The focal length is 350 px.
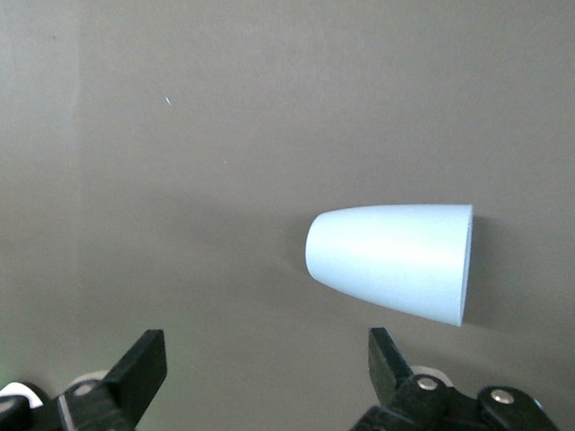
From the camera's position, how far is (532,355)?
0.25 m

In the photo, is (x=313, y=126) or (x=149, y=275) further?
(x=149, y=275)

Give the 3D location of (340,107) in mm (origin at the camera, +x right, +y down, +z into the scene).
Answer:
(42, -92, 285)

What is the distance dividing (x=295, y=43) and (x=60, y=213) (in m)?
0.38

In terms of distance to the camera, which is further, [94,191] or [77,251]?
[77,251]

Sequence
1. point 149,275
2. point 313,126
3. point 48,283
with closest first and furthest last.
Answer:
point 313,126 < point 149,275 < point 48,283

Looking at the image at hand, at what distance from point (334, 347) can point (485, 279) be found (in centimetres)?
14.1

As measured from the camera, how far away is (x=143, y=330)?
1.383 feet

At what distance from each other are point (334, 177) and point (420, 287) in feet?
0.40

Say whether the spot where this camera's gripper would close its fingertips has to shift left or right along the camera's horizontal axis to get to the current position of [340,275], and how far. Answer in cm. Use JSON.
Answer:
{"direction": "right", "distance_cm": 4.5}

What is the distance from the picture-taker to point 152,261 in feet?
1.31

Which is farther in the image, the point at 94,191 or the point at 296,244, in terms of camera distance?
the point at 94,191

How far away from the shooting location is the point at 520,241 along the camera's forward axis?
24.5 centimetres

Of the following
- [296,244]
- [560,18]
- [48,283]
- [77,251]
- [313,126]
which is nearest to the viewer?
[560,18]

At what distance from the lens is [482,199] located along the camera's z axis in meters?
0.25

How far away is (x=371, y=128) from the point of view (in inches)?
10.94

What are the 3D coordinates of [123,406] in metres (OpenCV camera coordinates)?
(-0.055, 0.062, 0.114)

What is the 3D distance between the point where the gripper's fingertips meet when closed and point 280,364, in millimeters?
199

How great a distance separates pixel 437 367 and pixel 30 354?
0.59 metres

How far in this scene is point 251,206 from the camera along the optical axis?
33.4 centimetres

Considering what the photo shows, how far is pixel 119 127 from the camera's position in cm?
39.0

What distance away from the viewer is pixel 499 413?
9.0 cm

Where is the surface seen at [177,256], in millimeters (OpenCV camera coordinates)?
(-124, 41, 381)

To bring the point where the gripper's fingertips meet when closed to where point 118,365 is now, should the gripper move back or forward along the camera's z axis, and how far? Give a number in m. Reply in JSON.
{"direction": "back", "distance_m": 0.045}

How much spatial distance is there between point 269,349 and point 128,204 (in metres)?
0.23

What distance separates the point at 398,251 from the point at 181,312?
27.3 centimetres

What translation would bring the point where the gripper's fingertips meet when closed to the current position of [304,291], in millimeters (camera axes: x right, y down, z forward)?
(23, 4, 159)
